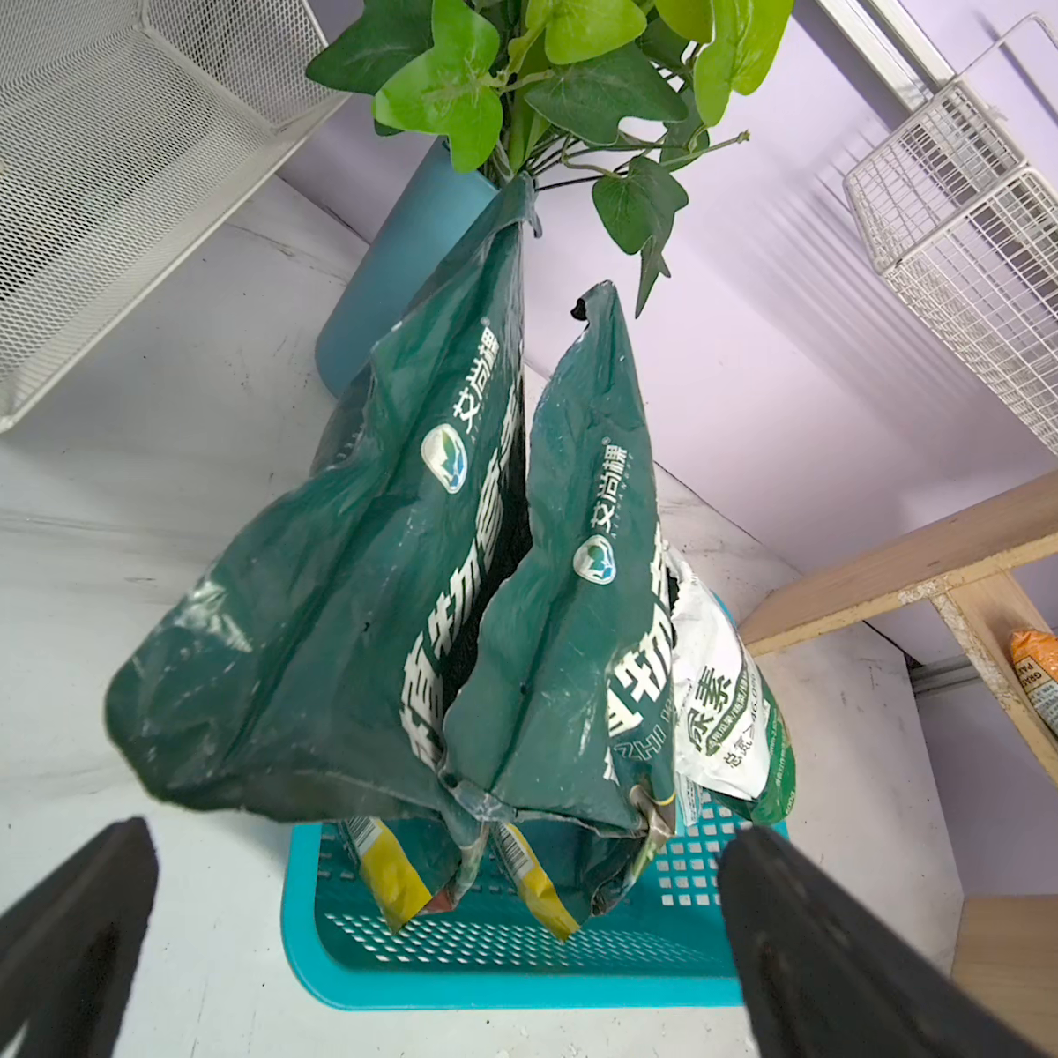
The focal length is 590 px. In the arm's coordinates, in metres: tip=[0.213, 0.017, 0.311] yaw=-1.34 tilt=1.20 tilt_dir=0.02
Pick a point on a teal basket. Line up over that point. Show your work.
Teal basket: pixel (475, 957)
Going straight down, the gripper lands at: (174, 976)
Offset right in the image: about 0.124 m
Offset up in the image: about 0.006 m
Image right, in the arm's axes = (cos(yaw), sin(yaw)) = (cos(-1.34), sin(-1.34)) = (0.229, -0.973)
Image up, in the arm's axes = (-sin(yaw), cos(yaw)) = (0.973, 0.229)
Move = offset right * image right + offset up * image up = 0.124 * (0.229, -0.973) + 0.006 * (0.973, 0.229) = (0.034, -0.119) m
Target = tip + move = (0.213, 0.017) + (0.034, -0.119) = (0.247, -0.102) m
Length of the move = sqrt(0.034^2 + (-0.119)^2) = 0.124 m
Lined up already (within 0.02 m)? 0.124 >= 0.02, so no
